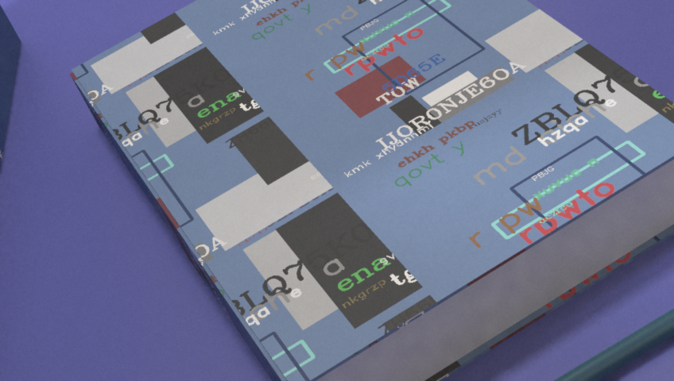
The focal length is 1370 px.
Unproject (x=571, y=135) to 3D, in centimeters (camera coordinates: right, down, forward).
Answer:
(5.8, -1.4, 34.0)

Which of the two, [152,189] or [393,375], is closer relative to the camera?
[393,375]

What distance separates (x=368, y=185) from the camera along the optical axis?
1.147ft

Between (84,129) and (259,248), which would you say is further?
(84,129)

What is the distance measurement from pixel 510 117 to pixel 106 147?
148 mm

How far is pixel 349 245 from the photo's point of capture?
33.5cm

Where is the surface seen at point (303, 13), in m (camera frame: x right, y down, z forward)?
(-0.010, -0.054, 0.419)

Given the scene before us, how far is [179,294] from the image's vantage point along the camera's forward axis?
0.378 meters

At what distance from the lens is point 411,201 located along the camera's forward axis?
0.340 meters

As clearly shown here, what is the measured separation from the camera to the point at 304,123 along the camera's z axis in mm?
377

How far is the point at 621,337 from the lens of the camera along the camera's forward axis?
31.9 centimetres

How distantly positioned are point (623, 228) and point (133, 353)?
133 mm

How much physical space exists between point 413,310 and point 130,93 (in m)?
0.142

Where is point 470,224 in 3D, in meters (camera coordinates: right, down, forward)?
(0.032, 0.008, 0.328)

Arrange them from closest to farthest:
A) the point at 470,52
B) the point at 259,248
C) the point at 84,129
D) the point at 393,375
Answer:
the point at 393,375 < the point at 259,248 < the point at 470,52 < the point at 84,129

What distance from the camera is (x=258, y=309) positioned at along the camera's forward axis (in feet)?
1.078

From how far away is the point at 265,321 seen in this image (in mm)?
325

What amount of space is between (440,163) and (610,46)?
0.082 metres

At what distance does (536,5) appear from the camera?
425 mm

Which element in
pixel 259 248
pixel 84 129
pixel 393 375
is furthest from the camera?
pixel 84 129

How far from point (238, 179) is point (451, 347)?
80 millimetres

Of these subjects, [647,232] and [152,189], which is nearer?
[647,232]

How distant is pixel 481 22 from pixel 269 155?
7.1 cm
